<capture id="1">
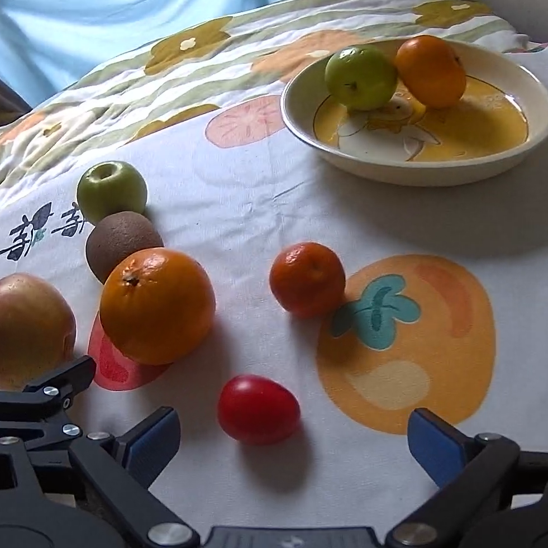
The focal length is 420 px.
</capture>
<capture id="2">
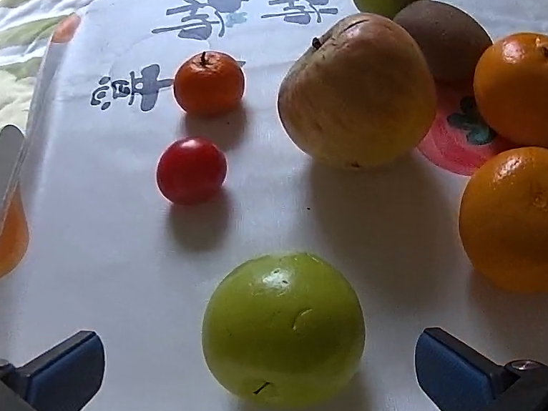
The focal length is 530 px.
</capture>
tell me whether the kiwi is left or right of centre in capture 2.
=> Right.
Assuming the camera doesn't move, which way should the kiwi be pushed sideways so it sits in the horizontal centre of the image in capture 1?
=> Right.
